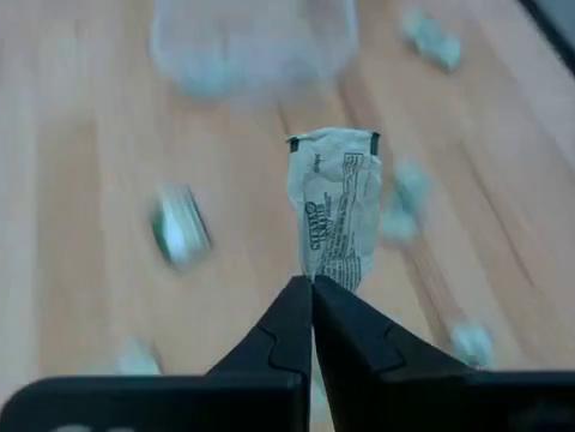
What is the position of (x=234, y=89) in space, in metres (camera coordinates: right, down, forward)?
(-0.041, -0.097, 0.297)

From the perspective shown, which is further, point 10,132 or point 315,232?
point 10,132

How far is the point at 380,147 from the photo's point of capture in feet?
0.910

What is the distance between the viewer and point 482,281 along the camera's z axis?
23.7 cm

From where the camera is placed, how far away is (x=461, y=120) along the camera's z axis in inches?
11.28

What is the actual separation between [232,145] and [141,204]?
76 mm

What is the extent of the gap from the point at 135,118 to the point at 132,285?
0.436ft

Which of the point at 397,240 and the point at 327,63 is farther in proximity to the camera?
the point at 327,63

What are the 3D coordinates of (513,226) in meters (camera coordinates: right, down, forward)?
(0.143, 0.007, 0.251)

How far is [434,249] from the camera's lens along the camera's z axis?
246mm

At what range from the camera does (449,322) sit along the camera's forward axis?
0.746 feet

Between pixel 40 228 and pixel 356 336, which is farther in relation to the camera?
pixel 40 228

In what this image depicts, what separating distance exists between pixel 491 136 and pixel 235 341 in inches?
8.86

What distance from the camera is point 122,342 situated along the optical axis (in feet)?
0.737

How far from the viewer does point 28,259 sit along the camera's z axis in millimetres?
247

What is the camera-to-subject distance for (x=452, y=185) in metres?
0.264

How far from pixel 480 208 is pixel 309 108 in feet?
0.452
